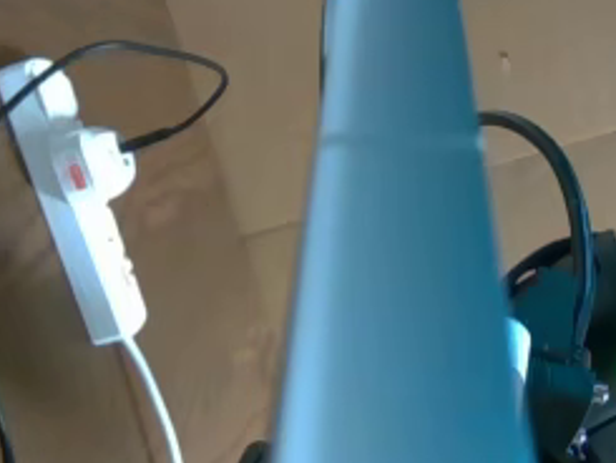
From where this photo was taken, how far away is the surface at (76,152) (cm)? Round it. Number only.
57

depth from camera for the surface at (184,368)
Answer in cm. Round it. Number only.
76

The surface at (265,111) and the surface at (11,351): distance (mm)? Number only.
548

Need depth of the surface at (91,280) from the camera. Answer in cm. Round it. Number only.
61

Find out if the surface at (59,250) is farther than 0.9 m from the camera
nope

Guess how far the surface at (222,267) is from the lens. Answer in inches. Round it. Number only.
37

